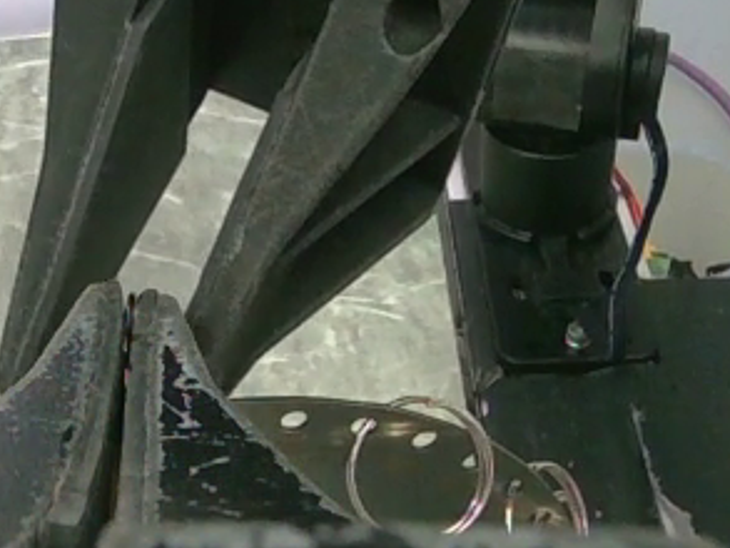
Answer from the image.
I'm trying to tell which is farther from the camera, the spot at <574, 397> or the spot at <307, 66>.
The spot at <574, 397>
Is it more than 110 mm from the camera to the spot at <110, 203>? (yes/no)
Yes
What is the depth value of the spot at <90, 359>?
111 mm
